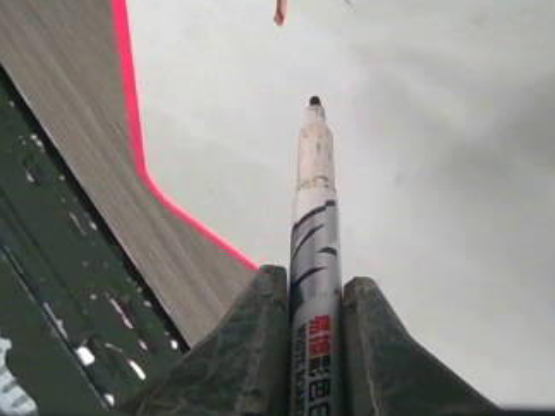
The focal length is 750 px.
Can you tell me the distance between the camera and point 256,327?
11.3 centimetres

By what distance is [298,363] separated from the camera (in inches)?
4.78

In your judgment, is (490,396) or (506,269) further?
(490,396)

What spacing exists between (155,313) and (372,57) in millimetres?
268

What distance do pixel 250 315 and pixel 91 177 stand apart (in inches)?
12.88

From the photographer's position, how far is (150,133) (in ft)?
1.083

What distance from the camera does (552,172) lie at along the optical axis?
18.7 centimetres

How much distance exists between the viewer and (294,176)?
0.276 meters

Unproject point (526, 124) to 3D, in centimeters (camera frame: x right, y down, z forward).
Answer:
(6.2, -2.1, 18.0)

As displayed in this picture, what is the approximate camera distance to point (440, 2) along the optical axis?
0.551ft

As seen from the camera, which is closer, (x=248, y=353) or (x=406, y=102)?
(x=248, y=353)

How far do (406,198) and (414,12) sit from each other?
7.7cm

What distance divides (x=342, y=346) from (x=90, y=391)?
0.357 metres

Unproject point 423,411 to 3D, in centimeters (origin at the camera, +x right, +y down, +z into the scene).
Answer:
(1.6, 2.2, 8.0)

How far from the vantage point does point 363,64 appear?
7.97 inches

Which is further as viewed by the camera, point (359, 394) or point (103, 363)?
point (103, 363)

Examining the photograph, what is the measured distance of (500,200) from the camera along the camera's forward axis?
0.209 metres
